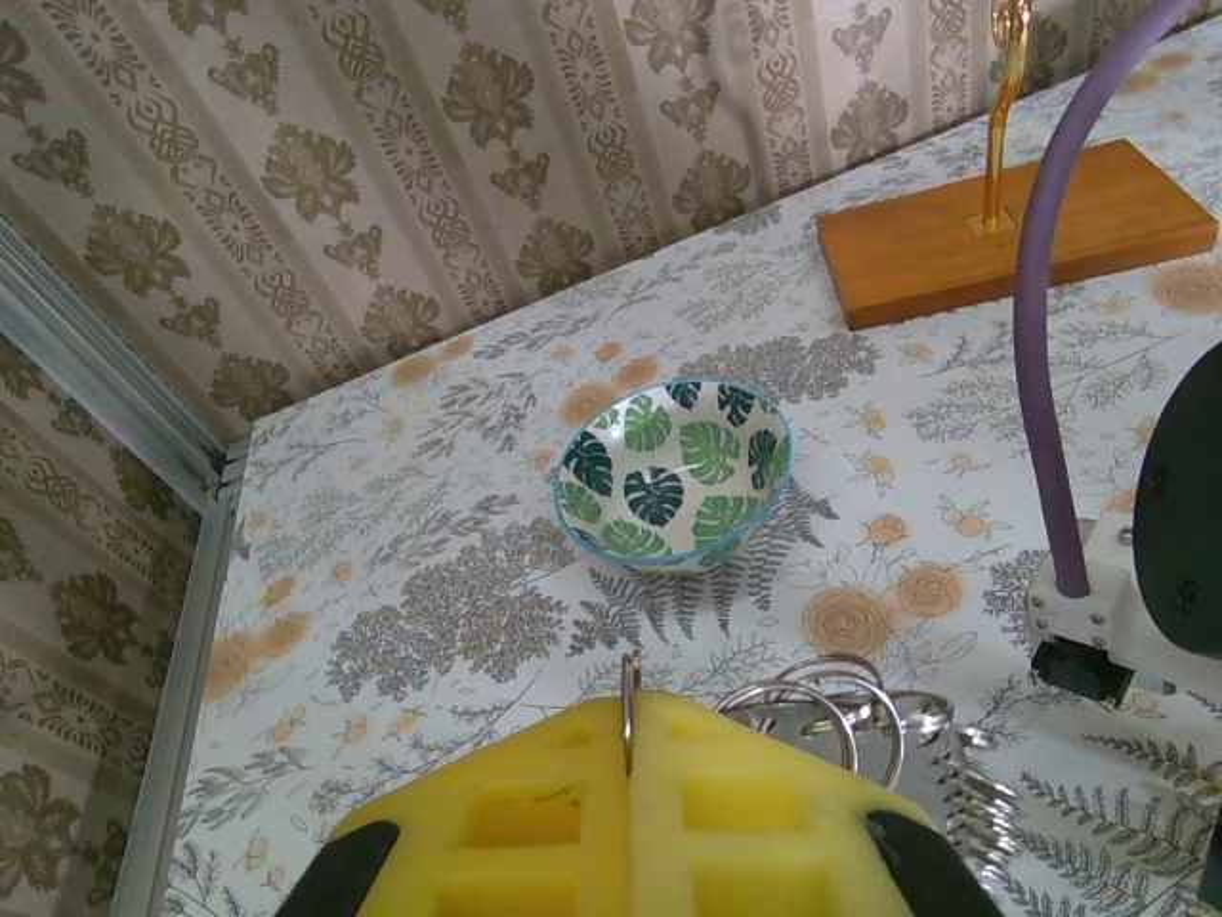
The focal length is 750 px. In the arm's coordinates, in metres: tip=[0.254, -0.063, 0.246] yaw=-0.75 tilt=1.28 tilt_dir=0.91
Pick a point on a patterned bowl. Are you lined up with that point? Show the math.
Patterned bowl: pixel (674, 472)
Where the gripper would land if it went straight down: below the picture
Gap right in the picture ≈ -0.032 m
Gap up in the picture ≈ 0.262 m
Picture right, in the arm's axes = (cos(yaw), sin(yaw)) = (cos(-0.75), sin(-0.75)) = (0.732, -0.682)
Picture up, in the arm's axes = (-sin(yaw), cos(yaw)) = (0.682, 0.732)
Move = gap right · picture right + gap up · picture up = -0.032 · (0.732, -0.682) + 0.262 · (0.682, 0.732) = (0.155, 0.214) m
Target = tip + move = (0.254, -0.063) + (0.155, 0.214) = (0.409, 0.151) m
Length of the move = √(0.155² + 0.214²) = 0.264 m
Lined up (within 0.02 m)? 0.264 ≥ 0.02, so no
